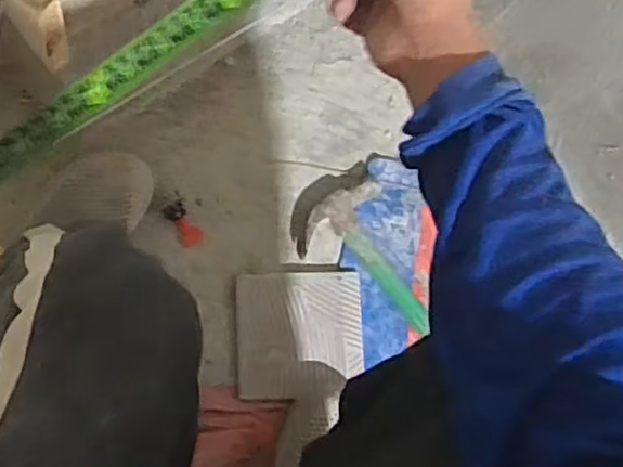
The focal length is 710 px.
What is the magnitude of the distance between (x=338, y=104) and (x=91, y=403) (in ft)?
2.139

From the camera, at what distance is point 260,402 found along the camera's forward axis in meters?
0.826

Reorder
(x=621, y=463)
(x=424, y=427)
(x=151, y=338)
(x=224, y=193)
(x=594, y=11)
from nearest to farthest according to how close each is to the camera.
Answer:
(x=621, y=463), (x=151, y=338), (x=424, y=427), (x=594, y=11), (x=224, y=193)

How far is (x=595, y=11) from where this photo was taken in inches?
31.01

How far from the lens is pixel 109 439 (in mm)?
368

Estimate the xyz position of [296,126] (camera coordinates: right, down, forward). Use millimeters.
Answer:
(-23, -137, 938)

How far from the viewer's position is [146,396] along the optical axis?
0.390m

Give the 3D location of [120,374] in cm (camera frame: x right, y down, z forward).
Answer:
(-10.5, 7.7, 37.4)

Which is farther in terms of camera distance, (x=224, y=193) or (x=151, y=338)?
(x=224, y=193)

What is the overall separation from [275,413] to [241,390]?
0.162 ft

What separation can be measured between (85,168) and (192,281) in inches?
7.32

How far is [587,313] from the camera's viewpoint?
36.2 cm

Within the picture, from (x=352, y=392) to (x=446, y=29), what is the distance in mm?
235

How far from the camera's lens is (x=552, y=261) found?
377mm

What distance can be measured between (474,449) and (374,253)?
20.37 inches

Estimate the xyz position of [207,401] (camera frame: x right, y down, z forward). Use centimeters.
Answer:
(-12.3, 19.8, 81.6)

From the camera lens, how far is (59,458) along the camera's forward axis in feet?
1.147

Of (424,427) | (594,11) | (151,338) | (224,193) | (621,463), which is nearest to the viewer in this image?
(621,463)

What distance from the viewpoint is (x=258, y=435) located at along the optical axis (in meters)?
0.817

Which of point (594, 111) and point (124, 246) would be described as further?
point (594, 111)

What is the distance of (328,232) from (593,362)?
547mm

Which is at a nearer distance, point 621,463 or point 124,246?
point 621,463

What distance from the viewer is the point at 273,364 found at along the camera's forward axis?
2.746 feet
